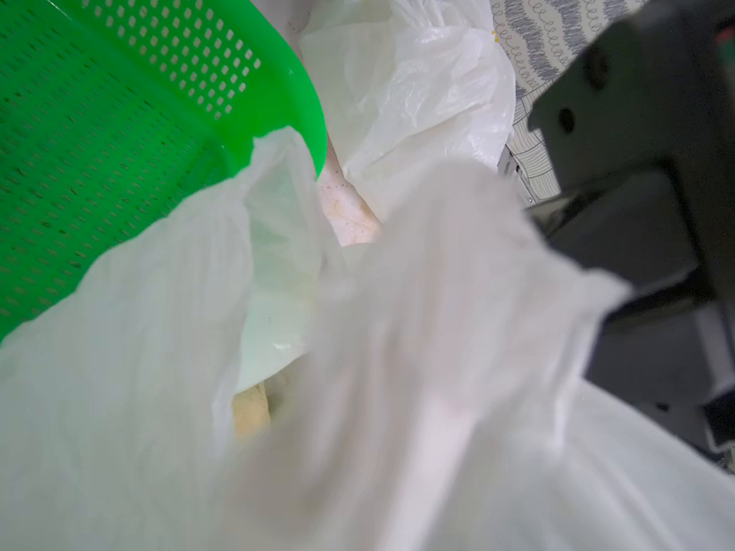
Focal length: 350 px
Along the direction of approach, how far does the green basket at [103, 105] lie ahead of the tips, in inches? 8.6 in
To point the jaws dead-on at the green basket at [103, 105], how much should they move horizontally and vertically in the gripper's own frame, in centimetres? 21.0 cm left and 9.3 cm up
